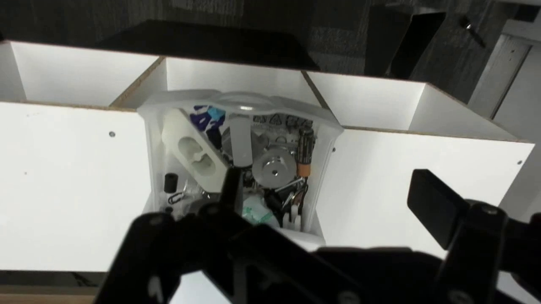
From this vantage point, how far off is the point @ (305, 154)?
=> about 11.5 inches
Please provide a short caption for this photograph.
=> Bin of assorted small items among white compartments
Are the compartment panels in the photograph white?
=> Yes, they are white.
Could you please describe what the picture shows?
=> The picture shows a translucent bin filled with assorted small items, set among white compartments, with dark gripper parts in the foreground.
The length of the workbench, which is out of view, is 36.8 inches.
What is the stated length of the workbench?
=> The stated length of the workbench is 36.8 inches.
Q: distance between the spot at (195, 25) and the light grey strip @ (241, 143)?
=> about 35.1 inches
